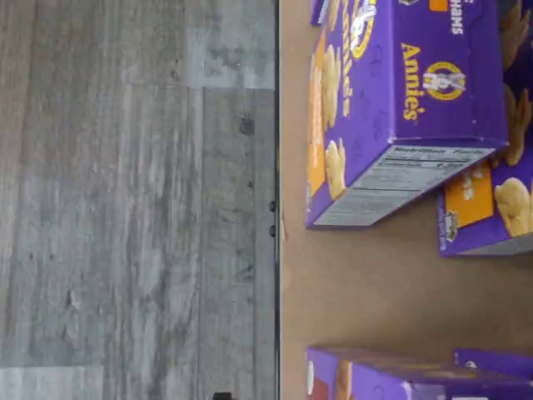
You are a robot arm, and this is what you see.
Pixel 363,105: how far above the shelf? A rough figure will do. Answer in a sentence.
Relative to the shelf, the height of pixel 363,105 is 0.17 m.
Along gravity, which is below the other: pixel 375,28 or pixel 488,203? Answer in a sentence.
Of pixel 375,28 and pixel 488,203, pixel 488,203 is lower.
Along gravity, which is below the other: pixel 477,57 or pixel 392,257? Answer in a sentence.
The one that's lower is pixel 392,257.
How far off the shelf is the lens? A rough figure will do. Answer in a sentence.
The lens's height over the shelf is 0.37 m.
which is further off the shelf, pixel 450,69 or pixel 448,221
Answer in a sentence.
The one that's higher is pixel 450,69.
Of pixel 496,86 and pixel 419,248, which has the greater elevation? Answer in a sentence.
The one that's higher is pixel 496,86.
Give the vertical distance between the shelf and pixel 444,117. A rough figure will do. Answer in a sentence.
Pixel 444,117 is 0.20 m above the shelf.
